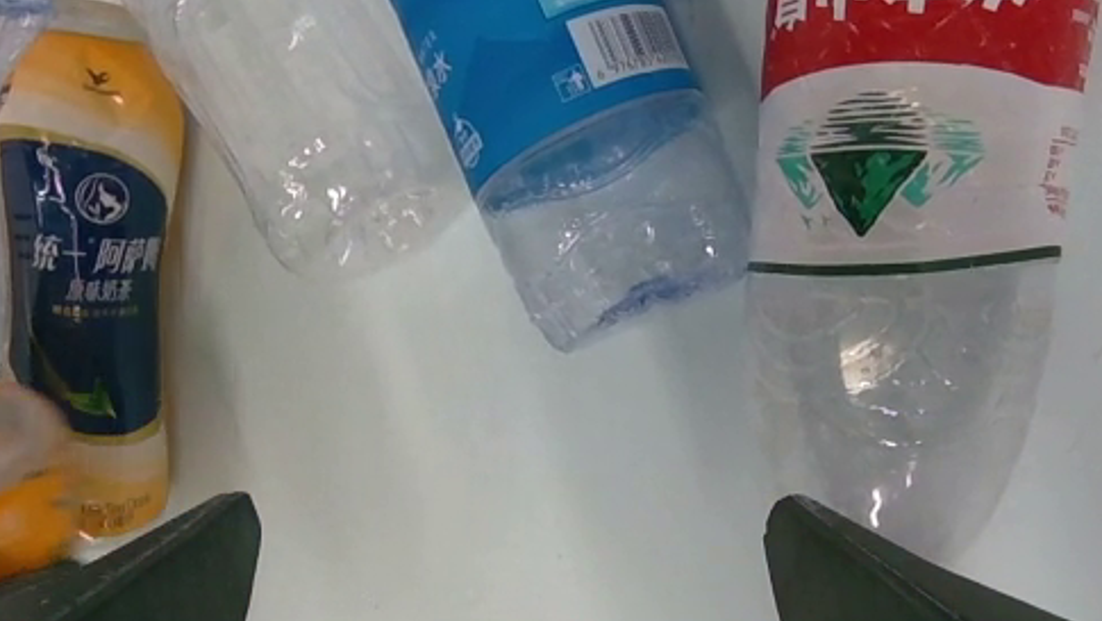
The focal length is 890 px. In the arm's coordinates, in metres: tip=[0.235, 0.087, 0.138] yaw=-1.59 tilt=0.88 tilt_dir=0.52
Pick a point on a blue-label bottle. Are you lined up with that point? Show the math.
Blue-label bottle: pixel (553, 60)
Spot straight below the gripper: (745, 402)
Error right in the image ≈ -0.026 m
Error up in the image ≈ 0.085 m
Image right, in the arm's axes = (cos(yaw), sin(yaw)) = (cos(-1.59), sin(-1.59)) = (-0.019, -1.000)
Image up, in the arm's axes = (-sin(yaw), cos(yaw)) = (1.000, -0.019)
Move = error right × image right + error up × image up = -0.026 × (-0.019, -1.000) + 0.085 × (1.000, -0.019) = (0.085, 0.024) m
Target = tip + move = (0.235, 0.087) + (0.085, 0.024) = (0.320, 0.111) m
Length of the move = √(0.085² + 0.024²) = 0.088 m
Lined up (within 0.02 m)? 0.088 ≥ 0.02, so no
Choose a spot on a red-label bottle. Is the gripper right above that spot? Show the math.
Red-label bottle: pixel (905, 151)
Spot straight below the gripper: (745, 402)
Error right in the image ≈ 0.049 m
Error up in the image ≈ 0.060 m
Image right, in the arm's axes = (cos(yaw), sin(yaw)) = (cos(-1.59), sin(-1.59)) = (-0.019, -1.000)
Image up, in the arm's axes = (-sin(yaw), cos(yaw)) = (1.000, -0.019)
Move = error right × image right + error up × image up = 0.049 × (-0.019, -1.000) + 0.060 × (1.000, -0.019) = (0.059, -0.050) m
Target = tip + move = (0.235, 0.087) + (0.059, -0.050) = (0.294, 0.037) m
Length of the move = √(0.059² + (-0.050)²) = 0.077 m
Lined up (within 0.02 m)? 0.077 ≥ 0.02, so no
